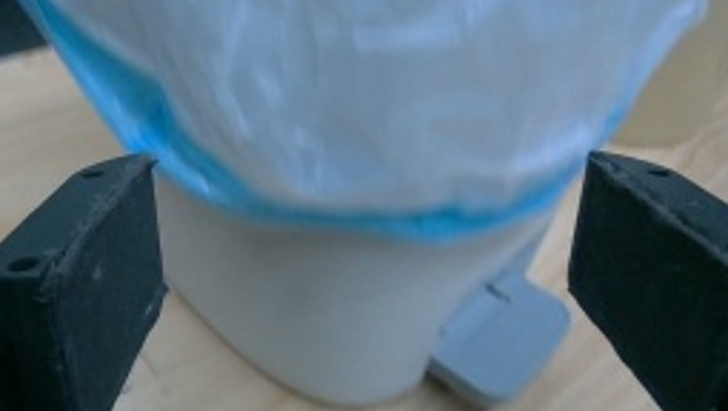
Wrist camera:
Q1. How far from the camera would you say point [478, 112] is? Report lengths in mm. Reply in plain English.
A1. Along the camera's viewing axis, point [478, 112] is 154 mm out.

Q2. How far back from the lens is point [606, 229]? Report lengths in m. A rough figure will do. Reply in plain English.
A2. The distance between the lens and point [606, 229] is 0.09 m.

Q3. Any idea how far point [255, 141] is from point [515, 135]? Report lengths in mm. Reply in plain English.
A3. The estimated distance from point [515, 135] to point [255, 141] is 67 mm.

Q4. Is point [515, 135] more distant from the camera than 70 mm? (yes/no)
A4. yes

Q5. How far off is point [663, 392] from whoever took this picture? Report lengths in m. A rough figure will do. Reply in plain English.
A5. The z-distance from the camera to point [663, 392] is 0.08 m.

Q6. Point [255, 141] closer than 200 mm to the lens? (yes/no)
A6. yes

